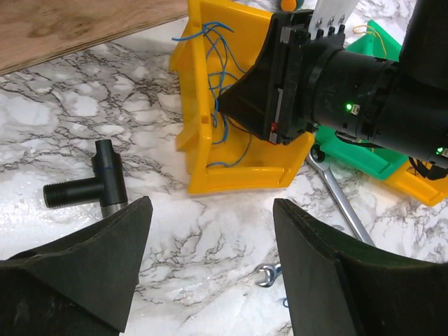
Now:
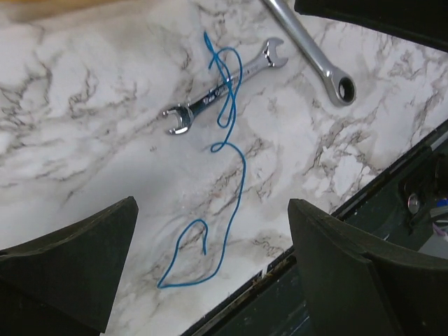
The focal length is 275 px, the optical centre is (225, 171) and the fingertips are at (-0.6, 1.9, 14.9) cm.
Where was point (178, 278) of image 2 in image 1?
out of view
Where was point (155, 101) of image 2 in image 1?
[254, 260]
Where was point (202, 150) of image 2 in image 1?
[276, 302]
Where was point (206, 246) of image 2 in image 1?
out of view
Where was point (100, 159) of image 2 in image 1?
[212, 295]
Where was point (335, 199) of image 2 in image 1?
out of view
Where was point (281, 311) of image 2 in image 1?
out of view
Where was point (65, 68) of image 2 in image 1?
[210, 231]
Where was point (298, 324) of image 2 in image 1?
out of view
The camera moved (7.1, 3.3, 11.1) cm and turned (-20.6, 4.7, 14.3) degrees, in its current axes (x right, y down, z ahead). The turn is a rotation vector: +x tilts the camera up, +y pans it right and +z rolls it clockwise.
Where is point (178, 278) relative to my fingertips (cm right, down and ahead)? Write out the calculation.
Match in image 1: out of view, so can't triangulate
Estimated depth ≈ 22.7 cm
Right of the camera = (x − centre x) × depth / focal length = (178 − 225) × 22.7 / 275 = -3.9 cm
Down from the camera = (y − centre y) × depth / focal length = (278 − 171) × 22.7 / 275 = 8.8 cm
Offset = (right, down, depth) − fingertips = (-3.9, 8.8, 22.7) − (-0.6, 1.9, 14.9) = (-3.3, 6.9, 7.8) cm
Would closing now pinch that exact spot? no
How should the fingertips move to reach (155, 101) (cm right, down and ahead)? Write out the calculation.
Match in image 1: (254, 260)
Lens distortion: small
Without the rotation = (254, 260) rotated by (20.6, -4.7, -14.3) degrees = (239, 152)
Disparity in x = 239 − 155 = 84 px
Pixels from centre = 239 − 225 = 14 px
Depth = (focal length × move right − pixels from centre × move ahead) / disparity = (275 × 7.1 − 14 × 11.1) / 84 = (1952.5 − 155.4) / 84 = 1797.1 / 84 = 21.4 cm
Right of the camera = (x − centre x) × depth / focal length = (155 − 225) × 21.4 / 275 = -5.4 cm
Down from the camera = (y − centre y) × depth / focal length = (101 − 171) × 21.4 / 275 = -5.4 cm
Offset = (right, down, depth) − fingertips = (-5.4, -5.4, 21.4) − (-0.6, 1.9, 14.9) = (-4.8, -7.3, 6.5) cm
Would closing now pinch that exact spot? no
